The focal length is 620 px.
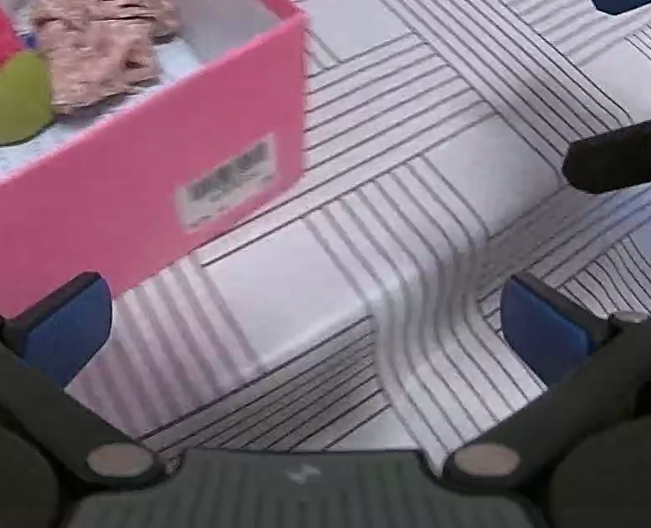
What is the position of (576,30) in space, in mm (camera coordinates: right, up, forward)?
(169, 148, 369)

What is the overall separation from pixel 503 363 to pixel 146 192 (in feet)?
0.732

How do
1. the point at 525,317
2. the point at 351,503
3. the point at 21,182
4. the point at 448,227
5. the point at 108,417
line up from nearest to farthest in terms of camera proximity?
the point at 351,503 → the point at 525,317 → the point at 21,182 → the point at 108,417 → the point at 448,227

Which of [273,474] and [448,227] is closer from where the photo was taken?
[273,474]

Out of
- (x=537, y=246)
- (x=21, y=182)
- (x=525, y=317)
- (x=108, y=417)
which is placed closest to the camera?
(x=525, y=317)

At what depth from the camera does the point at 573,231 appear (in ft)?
1.139

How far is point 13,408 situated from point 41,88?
263 mm

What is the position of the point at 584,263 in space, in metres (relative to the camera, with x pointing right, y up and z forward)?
(0.159, -0.005, 0.364)

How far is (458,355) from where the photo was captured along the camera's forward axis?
345 mm

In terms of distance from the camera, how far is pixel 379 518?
0.058 meters

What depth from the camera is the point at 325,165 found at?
315mm

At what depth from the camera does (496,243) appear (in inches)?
12.21

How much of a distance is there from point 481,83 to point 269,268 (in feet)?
0.547

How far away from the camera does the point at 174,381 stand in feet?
0.862

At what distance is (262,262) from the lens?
0.949 ft

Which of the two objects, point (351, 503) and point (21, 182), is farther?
point (21, 182)

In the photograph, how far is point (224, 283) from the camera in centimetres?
28.4

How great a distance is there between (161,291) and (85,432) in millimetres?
216

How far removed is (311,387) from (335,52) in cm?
19.3

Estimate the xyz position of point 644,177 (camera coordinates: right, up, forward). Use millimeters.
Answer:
(87, 20, 153)

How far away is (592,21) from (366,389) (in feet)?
0.922

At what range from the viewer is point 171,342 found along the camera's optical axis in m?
0.270

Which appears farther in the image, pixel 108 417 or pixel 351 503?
pixel 108 417
